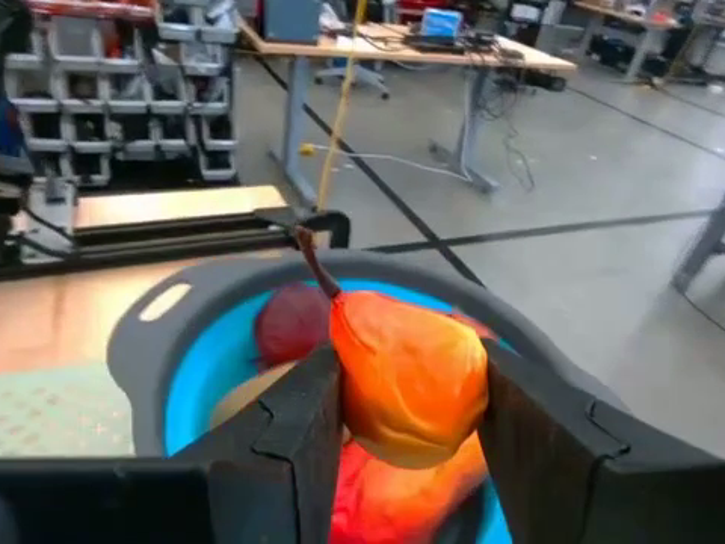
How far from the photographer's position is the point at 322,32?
2.120 m

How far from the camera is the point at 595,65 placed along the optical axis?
18.118 feet

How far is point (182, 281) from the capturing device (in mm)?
248

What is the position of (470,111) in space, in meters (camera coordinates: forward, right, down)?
(2.753, 0.614, -0.916)

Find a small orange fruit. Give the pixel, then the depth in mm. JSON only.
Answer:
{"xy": [407, 378], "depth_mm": 89}

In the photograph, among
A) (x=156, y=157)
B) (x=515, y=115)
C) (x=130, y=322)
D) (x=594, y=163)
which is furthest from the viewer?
(x=515, y=115)

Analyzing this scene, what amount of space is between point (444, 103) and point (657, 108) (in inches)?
93.69

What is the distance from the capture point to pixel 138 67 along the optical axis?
1.839 meters

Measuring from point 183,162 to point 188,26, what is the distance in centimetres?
56.8

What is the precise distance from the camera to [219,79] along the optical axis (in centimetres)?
197.7

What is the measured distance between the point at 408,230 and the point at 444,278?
2.067 metres

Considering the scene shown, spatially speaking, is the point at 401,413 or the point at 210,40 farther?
the point at 210,40

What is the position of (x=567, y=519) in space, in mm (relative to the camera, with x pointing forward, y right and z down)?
(64, 27, 33)

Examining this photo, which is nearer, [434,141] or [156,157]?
[156,157]

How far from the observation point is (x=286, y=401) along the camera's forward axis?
0.072 metres

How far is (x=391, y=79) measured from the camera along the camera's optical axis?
443.9cm

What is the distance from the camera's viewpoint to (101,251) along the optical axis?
0.588 m

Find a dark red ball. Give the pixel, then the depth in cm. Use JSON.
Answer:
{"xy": [290, 322], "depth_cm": 23.9}

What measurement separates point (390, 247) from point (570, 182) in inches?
63.24
